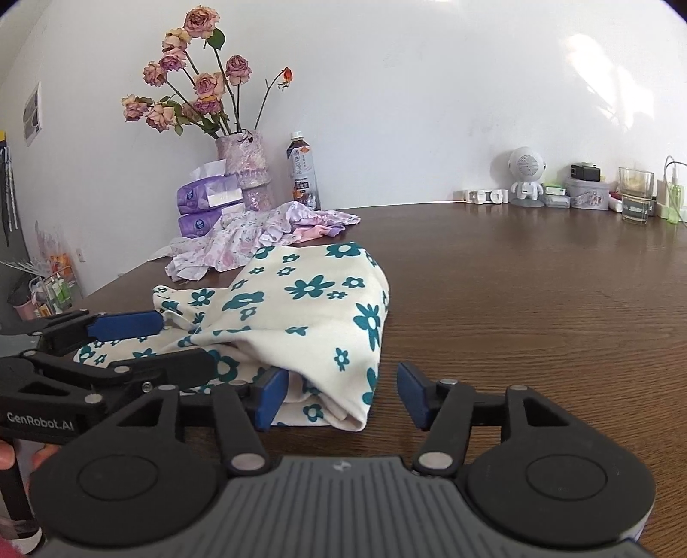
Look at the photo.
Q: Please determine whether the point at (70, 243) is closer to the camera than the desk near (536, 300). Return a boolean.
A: False
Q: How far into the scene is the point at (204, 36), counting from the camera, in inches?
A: Approx. 17.6 inches
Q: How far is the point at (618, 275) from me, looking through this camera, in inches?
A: Approx. 10.4 inches
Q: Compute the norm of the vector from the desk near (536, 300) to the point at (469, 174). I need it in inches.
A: Approx. 20.5 inches
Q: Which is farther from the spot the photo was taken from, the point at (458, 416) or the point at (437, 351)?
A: The point at (437, 351)
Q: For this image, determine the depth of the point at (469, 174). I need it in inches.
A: Approx. 26.6 inches
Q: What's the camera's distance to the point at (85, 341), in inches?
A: Approx. 6.3 inches
